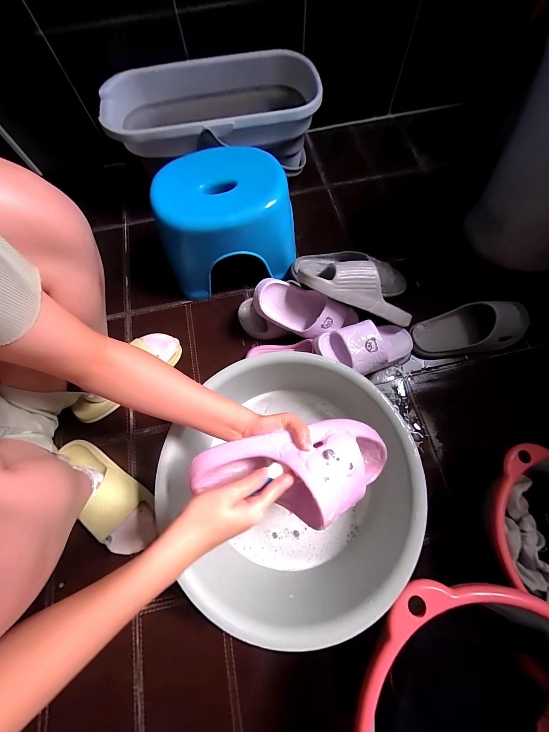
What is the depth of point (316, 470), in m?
0.273
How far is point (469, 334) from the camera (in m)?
0.528
